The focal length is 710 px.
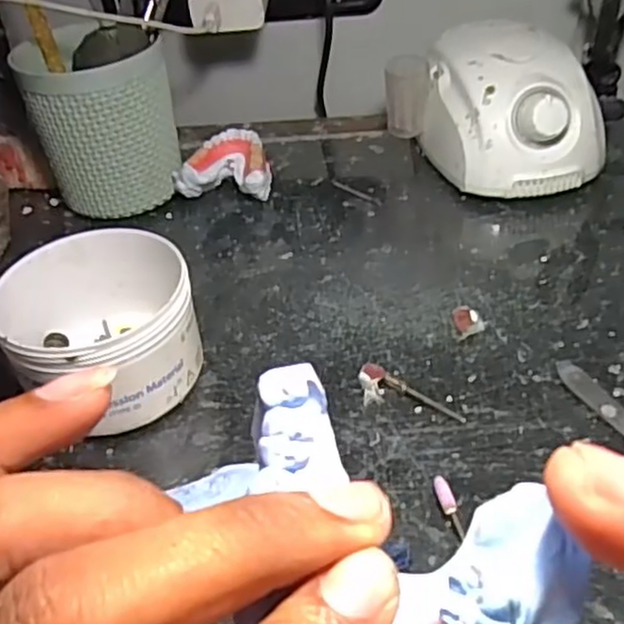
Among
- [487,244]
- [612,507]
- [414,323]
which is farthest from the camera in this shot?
[487,244]

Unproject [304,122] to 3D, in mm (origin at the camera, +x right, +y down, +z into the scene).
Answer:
(-6, -159, 591)

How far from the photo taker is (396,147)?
1.805ft

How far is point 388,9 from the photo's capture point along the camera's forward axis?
0.60m

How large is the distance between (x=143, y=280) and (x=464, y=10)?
1.267ft

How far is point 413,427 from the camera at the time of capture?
1.102 ft

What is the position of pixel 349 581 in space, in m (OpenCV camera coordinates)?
(0.006, 0.041, 0.110)

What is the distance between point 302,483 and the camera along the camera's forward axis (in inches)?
5.04

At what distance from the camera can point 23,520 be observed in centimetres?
10.9

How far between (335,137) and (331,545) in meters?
0.50

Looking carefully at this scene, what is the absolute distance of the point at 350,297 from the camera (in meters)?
0.41

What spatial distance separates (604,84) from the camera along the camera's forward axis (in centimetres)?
54.7

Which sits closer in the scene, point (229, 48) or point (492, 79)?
point (492, 79)

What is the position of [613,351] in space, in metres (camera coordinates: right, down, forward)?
(0.155, 0.020, 0.365)

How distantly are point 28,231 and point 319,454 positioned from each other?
16.82 inches

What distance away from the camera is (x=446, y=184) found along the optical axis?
0.50 metres

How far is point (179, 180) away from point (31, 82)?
0.366 ft

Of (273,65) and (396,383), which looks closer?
(396,383)

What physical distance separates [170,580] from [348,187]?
0.43m

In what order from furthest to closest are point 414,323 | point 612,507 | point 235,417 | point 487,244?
point 487,244 → point 414,323 → point 235,417 → point 612,507

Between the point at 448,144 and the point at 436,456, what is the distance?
0.24 meters

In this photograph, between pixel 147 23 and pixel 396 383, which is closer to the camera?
pixel 396 383

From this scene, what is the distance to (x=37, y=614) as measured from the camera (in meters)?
0.09
